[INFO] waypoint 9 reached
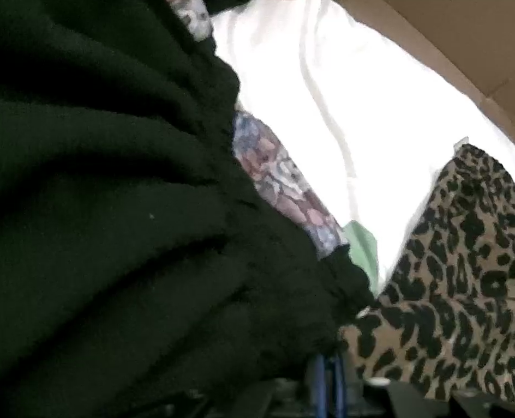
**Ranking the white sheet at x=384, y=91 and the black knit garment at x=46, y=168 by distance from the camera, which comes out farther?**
The white sheet.

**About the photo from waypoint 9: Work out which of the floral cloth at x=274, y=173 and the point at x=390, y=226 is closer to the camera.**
The floral cloth at x=274, y=173.

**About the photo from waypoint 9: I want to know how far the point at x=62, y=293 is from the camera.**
98mm.

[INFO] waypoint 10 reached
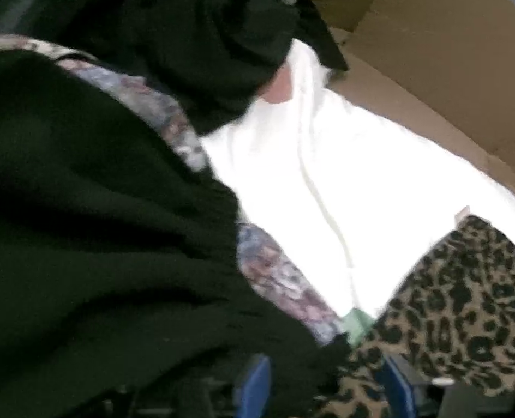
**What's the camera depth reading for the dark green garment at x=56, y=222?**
169mm.

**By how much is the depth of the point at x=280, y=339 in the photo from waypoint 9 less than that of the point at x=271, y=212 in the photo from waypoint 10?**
160mm.

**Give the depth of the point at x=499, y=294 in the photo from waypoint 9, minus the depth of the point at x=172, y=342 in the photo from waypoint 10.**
105mm.

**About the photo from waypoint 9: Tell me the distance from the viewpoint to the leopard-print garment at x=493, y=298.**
257mm.

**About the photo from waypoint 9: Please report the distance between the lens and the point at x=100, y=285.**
104mm.

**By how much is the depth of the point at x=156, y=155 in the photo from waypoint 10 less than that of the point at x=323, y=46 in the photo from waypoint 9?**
100mm.

